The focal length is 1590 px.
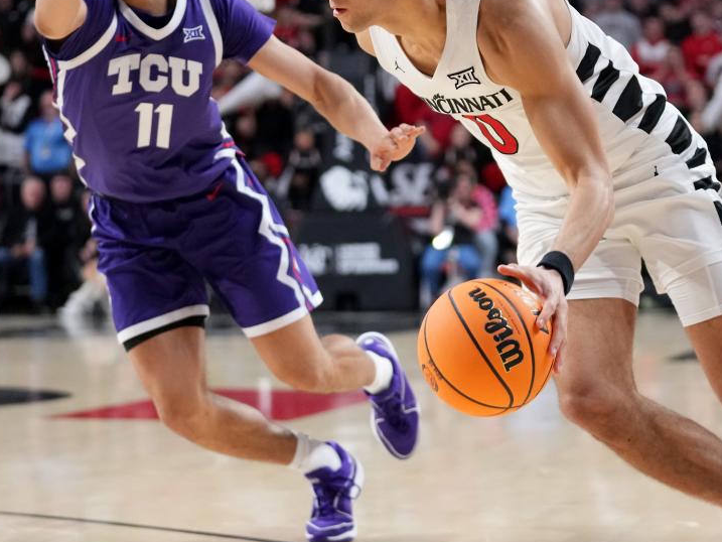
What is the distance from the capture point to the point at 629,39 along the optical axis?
1651 centimetres

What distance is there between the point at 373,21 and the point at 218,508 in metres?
2.20

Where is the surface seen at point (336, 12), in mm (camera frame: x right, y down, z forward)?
(-61, -647, 3955)

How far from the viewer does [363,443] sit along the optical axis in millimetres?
6950

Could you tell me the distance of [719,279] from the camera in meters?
4.28

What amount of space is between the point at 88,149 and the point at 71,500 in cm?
137

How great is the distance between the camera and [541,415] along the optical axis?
26.1ft

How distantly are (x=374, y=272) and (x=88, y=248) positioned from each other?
3074 mm

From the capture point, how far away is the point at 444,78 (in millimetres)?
4066

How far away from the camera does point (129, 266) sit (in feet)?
16.8

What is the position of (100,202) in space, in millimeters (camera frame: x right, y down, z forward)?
(-862, -225, 5244)

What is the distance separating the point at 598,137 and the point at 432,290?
36.5ft

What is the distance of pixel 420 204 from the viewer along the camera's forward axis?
15.5 meters

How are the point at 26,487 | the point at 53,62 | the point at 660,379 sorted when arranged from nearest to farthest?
1. the point at 53,62
2. the point at 26,487
3. the point at 660,379

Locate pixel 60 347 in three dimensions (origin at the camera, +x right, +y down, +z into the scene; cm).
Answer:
(-228, 58, 1205)

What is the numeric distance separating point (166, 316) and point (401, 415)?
107 cm

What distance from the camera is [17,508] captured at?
556cm

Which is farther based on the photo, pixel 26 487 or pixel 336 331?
pixel 336 331

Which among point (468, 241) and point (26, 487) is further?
point (468, 241)

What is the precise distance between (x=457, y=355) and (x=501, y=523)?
69.1 inches

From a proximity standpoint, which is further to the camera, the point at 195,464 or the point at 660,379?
the point at 660,379

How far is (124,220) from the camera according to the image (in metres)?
5.14

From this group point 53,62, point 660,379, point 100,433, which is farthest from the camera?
point 660,379
